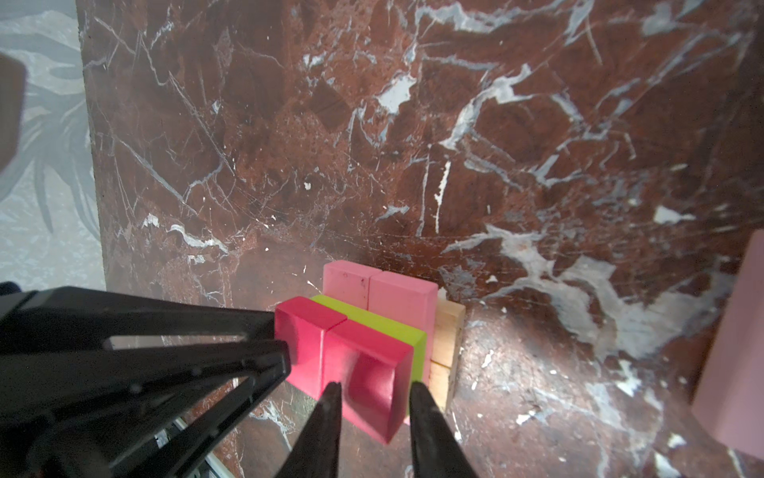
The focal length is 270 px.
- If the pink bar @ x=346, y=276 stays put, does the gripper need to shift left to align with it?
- yes
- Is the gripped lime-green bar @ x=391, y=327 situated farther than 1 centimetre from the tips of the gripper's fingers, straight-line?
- yes
